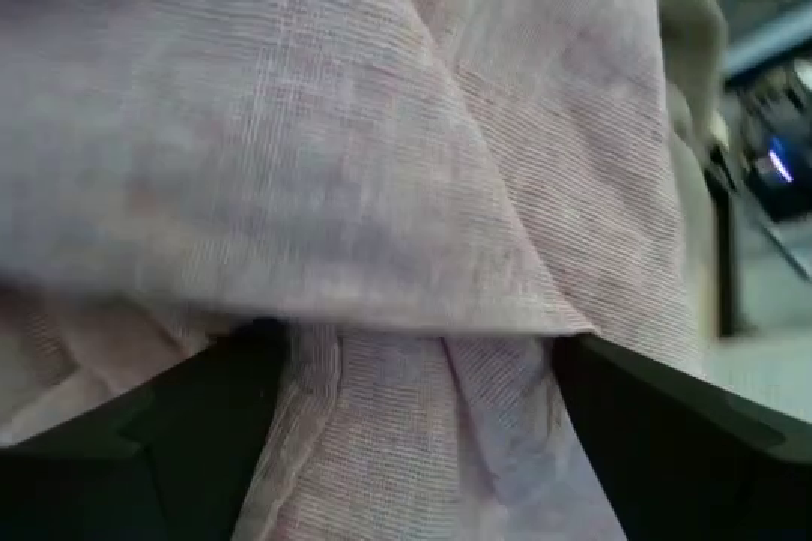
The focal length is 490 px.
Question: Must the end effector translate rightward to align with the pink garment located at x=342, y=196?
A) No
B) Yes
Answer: A) No

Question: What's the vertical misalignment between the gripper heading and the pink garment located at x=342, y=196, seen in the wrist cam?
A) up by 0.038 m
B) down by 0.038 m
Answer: A) up by 0.038 m

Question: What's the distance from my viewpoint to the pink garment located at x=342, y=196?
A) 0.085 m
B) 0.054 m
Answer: A) 0.085 m

